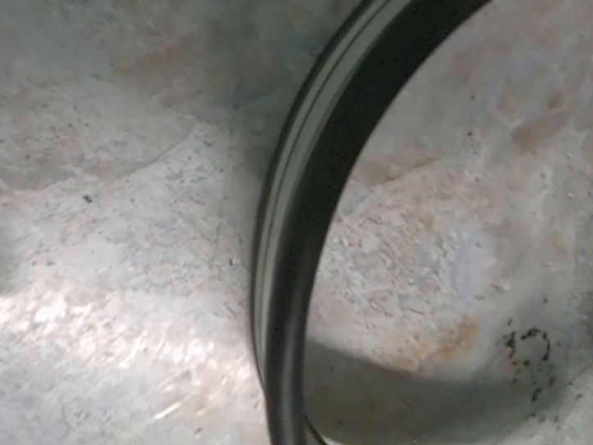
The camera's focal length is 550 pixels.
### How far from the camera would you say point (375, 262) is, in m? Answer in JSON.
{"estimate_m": 0.150}

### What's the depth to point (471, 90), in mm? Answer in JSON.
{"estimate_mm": 139}

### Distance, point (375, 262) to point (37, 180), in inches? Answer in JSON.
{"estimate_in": 3.4}

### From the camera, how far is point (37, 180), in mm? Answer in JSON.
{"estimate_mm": 110}

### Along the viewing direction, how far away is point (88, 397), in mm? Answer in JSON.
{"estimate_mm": 136}

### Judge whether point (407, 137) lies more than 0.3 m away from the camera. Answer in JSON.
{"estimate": false}

